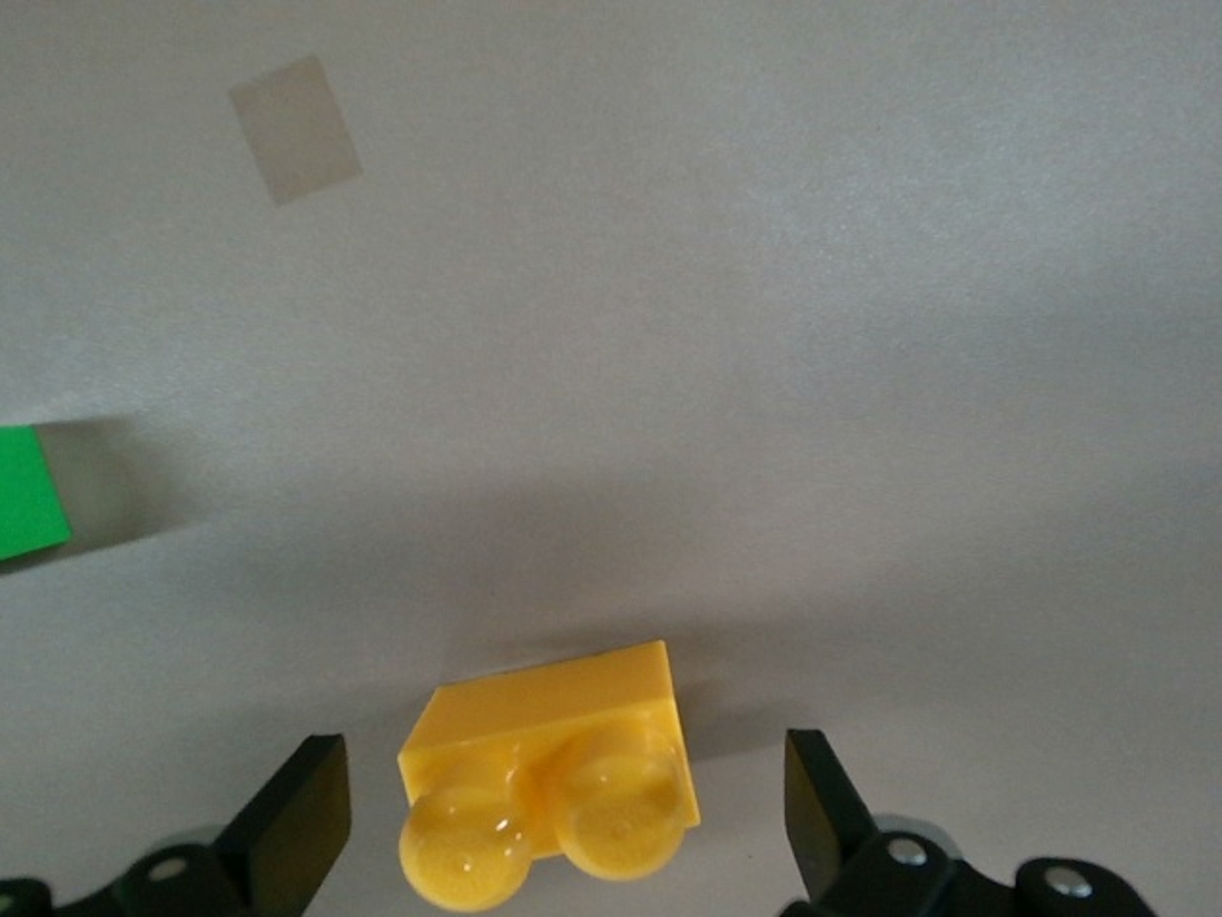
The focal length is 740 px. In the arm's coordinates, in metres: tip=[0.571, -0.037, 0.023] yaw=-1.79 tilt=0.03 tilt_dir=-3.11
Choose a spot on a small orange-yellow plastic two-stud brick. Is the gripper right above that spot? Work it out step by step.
Small orange-yellow plastic two-stud brick: at (554, 759)
Where the gripper would land: (570, 746)
Error right in the image ≈ -0.004 m
Error up in the image ≈ -0.001 m
Image right, in the arm's axes = (cos(yaw), sin(yaw)) = (cos(-1.79), sin(-1.79)) = (-0.217, -0.976)
Image up, in the arm's axes = (-sin(yaw), cos(yaw)) = (0.976, -0.217)
Move = error right × image right + error up × image up = -0.004 × (-0.217, -0.976) + (-0.001) × (0.976, -0.217) = (0.000, 0.004) m
Target = tip + move = (0.571, -0.037) + (0.000, 0.004) = (0.571, -0.033) m
Length of the move = √(0.000² + 0.004²) = 0.004 m
Lined up (within 0.02 m)? 0.004 < 0.02, so yes
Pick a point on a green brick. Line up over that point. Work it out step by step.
Green brick: at (31, 511)
Where the gripper would land: (570, 746)
Error right in the image ≈ -0.131 m
Error up in the image ≈ 0.052 m
Image right, in the arm's axes = (cos(yaw), sin(yaw)) = (cos(-1.79), sin(-1.79)) = (-0.217, -0.976)
Image up, in the arm's axes = (-sin(yaw), cos(yaw)) = (0.976, -0.217)
Move = error right × image right + error up × image up = -0.131 × (-0.217, -0.976) + 0.052 × (0.976, -0.217) = (0.079, 0.117) m
Target = tip + move = (0.571, -0.037) + (0.079, 0.117) = (0.650, 0.080) m
Length of the move = √(0.079² + 0.117²) = 0.141 m
Lined up to begin with (within 0.02 m)? 0.141 ≥ 0.02, so no
